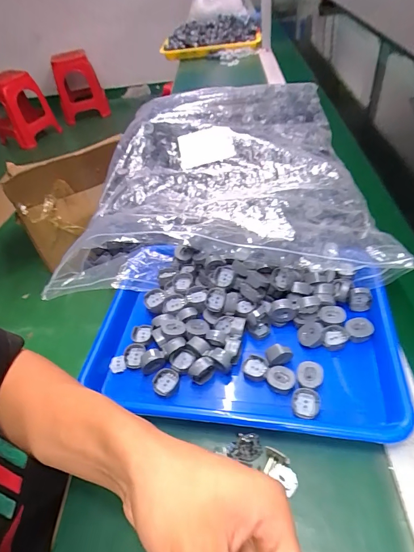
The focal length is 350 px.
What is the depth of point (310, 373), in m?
0.356
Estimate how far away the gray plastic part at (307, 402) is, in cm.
34.7
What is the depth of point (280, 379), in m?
0.360
